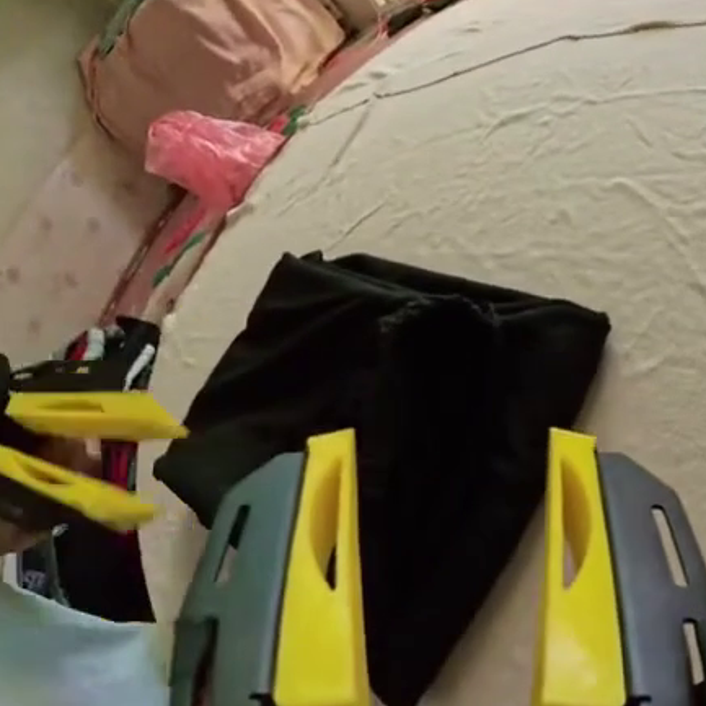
[INFO] distance between the surface at (160,566) and the surface at (449,578): 38 cm
[INFO] depth reading for the surface at (56,556): 61 cm
[INFO] the surface at (101,212) camera distance: 230 cm
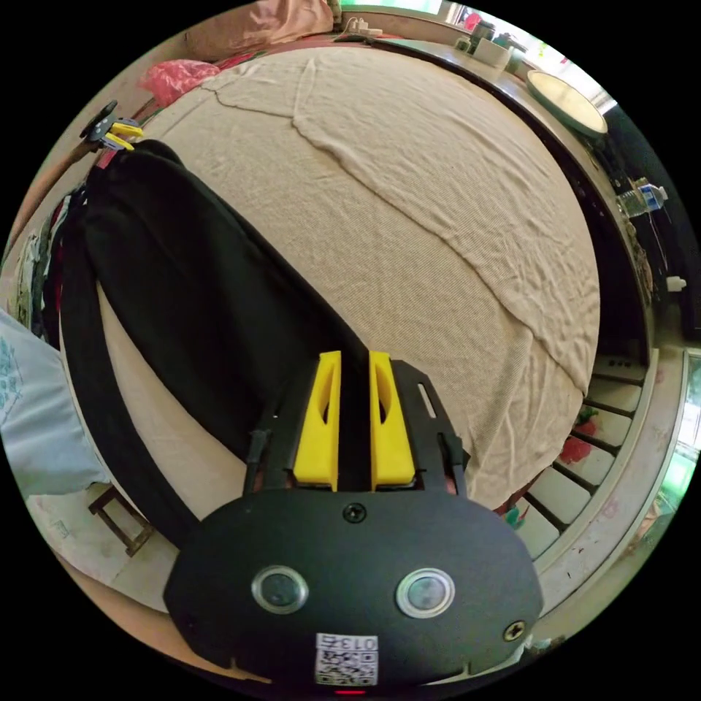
[INFO] distance between the surface at (380,251) and the surface at (209,485): 33 cm
[INFO] depth reading for the surface at (406,256): 18 cm
[INFO] the surface at (309,274) camera distance: 18 cm
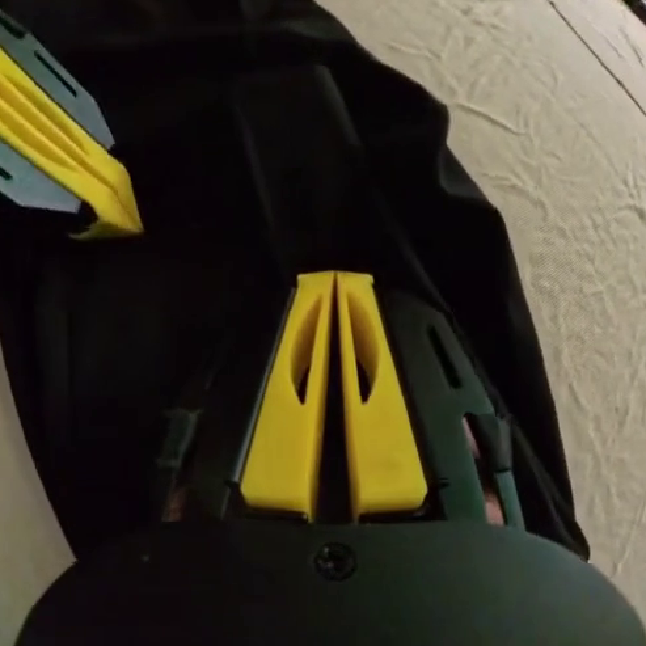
[INFO] distance between the surface at (577,150) and the surface at (29,480): 46 cm
[INFO] depth reading for the surface at (598,62): 32 cm
[INFO] the surface at (29,480) camera distance: 15 cm
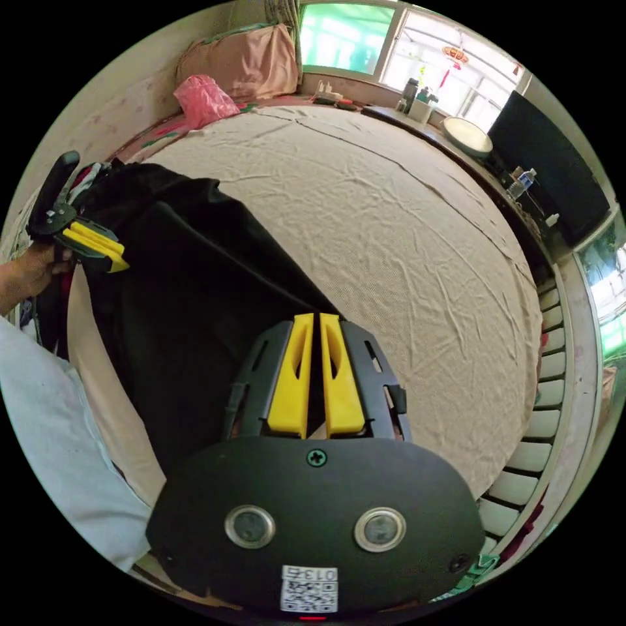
[INFO] distance between the surface at (466,376) and the surface at (338,183): 38 cm
[INFO] depth reading for the surface at (412,333): 21 cm
[INFO] the surface at (466,376) camera distance: 20 cm
